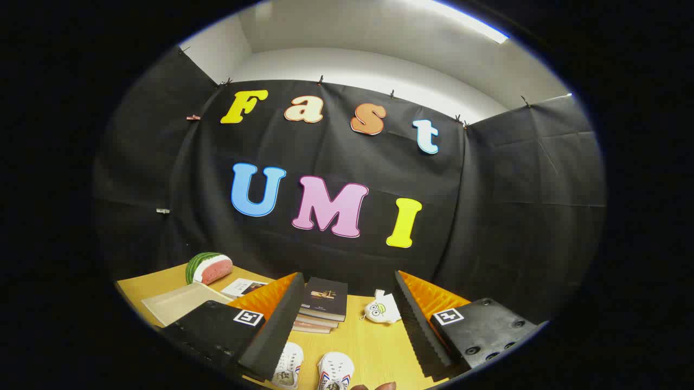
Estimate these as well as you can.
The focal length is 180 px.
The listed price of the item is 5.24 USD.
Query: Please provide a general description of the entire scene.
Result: A wide-angle view shows a wooden table bearing a stack of books, a watermelon-like object, a pair of white shoes and several other items, with two gripper fingers extending into the view. Behind the table, dark fabric hangs as a backdrop and carries large, colourful letters. A white wall and a bright ceiling light are visible above the fabric.
Query: Can you estimate how far the top book at <325, 298> is from the spot at pixel <299, 315>? (in millimeters) No need to be exact. Say it as you would aloud.
Result: One hundred thirty-two millimetres
Query: Pick the farther one: the top book at <325, 298> or the spot at pixel <435, 183>.
Result: The spot at pixel <435, 183>
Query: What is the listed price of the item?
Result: The listed price of the item is 5.24 USD.
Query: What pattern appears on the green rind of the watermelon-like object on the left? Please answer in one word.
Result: Stripes
Query: What's the depth to the spot at pixel <435, 87>? (in millimeters) No need to be exact. Say it as you would aloud.
Result: One thousand one hundred forty-two millimetres
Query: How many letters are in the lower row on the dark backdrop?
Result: There are three letters in the lower row.
Query: Work out which of the spot at pixel <340, 126> and the spot at pixel <299, 315> is closer to the camera.
Result: The spot at pixel <299, 315>
